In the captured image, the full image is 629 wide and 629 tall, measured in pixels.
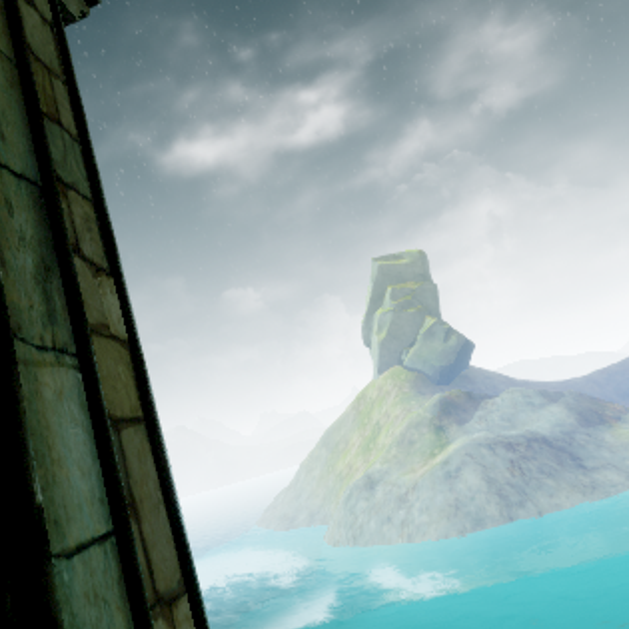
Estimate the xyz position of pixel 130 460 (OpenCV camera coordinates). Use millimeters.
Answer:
(-610, 468, 2044)

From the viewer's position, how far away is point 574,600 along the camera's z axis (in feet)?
111

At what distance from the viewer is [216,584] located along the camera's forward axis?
67055 mm

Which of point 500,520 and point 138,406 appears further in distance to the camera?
point 500,520

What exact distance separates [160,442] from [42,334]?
32.1 inches

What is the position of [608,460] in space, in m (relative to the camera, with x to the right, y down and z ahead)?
(17.51, 8.75, 44.79)

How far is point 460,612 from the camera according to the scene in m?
36.2

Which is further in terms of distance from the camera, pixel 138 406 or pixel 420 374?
pixel 420 374

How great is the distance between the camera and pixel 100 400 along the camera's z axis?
1758mm

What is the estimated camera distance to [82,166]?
242 cm

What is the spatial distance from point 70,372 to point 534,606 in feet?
122

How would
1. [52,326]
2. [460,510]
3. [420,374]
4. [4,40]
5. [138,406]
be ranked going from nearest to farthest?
[52,326] → [4,40] → [138,406] → [460,510] → [420,374]

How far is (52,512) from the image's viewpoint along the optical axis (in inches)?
55.5

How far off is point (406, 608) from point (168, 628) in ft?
126

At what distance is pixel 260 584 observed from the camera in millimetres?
60383

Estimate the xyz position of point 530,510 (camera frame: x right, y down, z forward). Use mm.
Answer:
(11886, 11118, 41306)

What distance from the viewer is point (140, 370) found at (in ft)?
7.64

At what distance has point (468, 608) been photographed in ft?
119

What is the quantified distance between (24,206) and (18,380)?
593 millimetres

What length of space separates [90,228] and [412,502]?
45.0 metres

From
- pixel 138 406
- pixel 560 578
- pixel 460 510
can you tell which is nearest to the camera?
pixel 138 406

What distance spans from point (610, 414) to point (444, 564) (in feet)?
63.4
